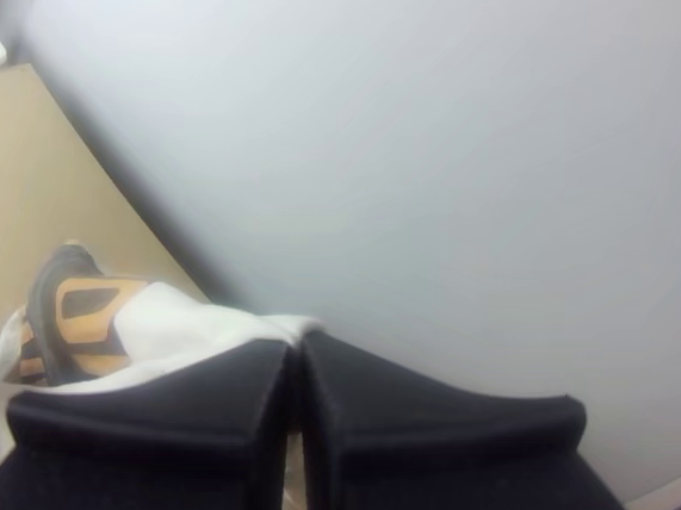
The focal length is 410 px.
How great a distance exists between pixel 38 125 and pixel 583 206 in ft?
2.823

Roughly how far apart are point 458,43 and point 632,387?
0.554 metres

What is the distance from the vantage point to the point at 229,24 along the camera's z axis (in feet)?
1.764

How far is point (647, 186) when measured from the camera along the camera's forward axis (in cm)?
39.1

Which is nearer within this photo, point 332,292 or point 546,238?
point 546,238

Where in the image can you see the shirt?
[173,327]

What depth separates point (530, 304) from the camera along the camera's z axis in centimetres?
51.7

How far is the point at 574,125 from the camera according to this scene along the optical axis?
408mm

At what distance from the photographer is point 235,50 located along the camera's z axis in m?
0.551

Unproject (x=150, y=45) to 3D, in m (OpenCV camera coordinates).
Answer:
(-0.336, -0.378, 0.612)

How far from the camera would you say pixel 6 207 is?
17.49 inches

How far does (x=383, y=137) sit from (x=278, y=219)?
21.7 cm

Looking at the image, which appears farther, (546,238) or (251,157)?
(251,157)

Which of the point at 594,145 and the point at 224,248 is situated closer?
the point at 594,145

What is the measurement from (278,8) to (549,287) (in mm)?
534

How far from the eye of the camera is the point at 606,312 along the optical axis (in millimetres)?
472

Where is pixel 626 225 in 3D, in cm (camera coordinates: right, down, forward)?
(36.1, -3.0, 42.1)

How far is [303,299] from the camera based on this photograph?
2.206ft
